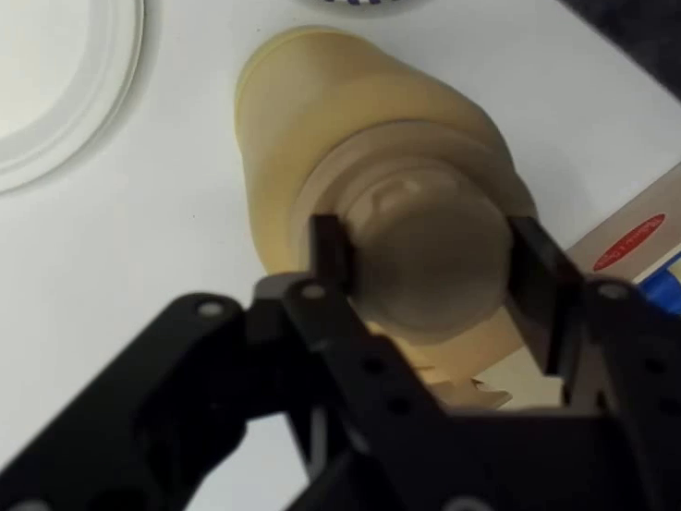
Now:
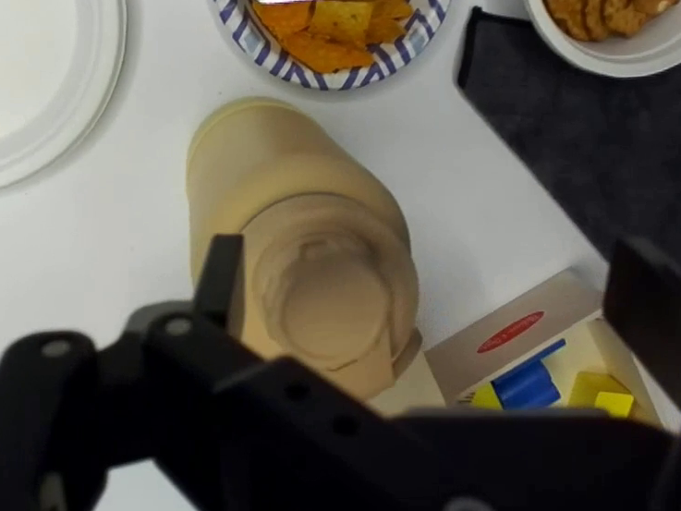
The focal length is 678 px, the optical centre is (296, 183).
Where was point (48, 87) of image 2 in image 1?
[69, 58]
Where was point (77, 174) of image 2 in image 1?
[119, 148]
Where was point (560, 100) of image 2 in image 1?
out of view
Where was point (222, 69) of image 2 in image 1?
[255, 2]
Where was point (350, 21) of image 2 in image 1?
out of view
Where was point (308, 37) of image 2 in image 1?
out of view
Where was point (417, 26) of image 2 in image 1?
out of view
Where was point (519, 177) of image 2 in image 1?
[616, 65]
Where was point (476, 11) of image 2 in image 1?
out of view
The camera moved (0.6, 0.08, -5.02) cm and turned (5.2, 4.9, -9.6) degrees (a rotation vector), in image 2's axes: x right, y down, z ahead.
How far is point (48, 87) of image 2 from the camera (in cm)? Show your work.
Match in image 1: (69, 58)
Lens distortion: small
Corrected for the turn = (69, 58) rotated by (-5.2, -4.9, 9.6) degrees = (26, 76)
Disparity in x = 26 - 48 = -22 px
Pixels from centre = 26 - 296 = -270 px
Depth = (focal length * move right - pixels from centre * move ahead) / disparity = (678 * 0.6 - (-270) * (-5.02)) / (-22) = (406.8 - 1355.4) / (-22) = -948.6 / (-22) = 43.1 cm
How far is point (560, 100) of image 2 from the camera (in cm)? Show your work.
Match in image 1: out of view, so can't triangulate
Depth ≈ 47.3 cm
